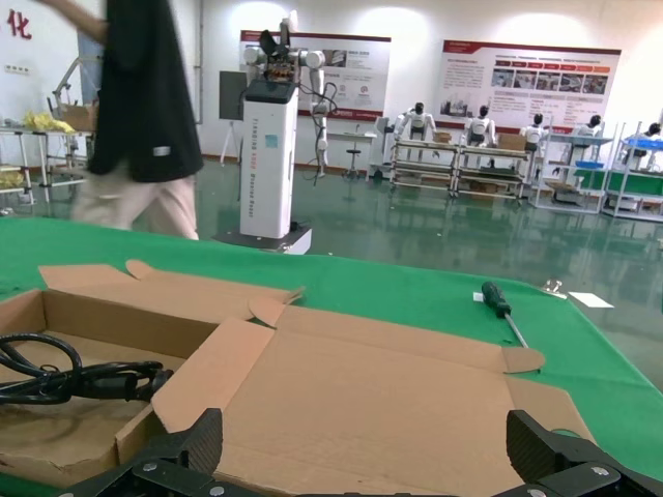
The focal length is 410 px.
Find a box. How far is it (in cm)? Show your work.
Location: (510, 142)
Endpoints: (498, 140), (524, 143)
Apparent size = √((524 - 498)² + (143 - 140)²) = 26 px
Actual size ≈ 35.7 cm
Distance from the camera = focal length × actual size / apparent size = 410 × 35.7 / 26 = 563.0 cm
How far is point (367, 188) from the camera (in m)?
5.822
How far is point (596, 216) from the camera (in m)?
5.402
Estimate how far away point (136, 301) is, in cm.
47.0
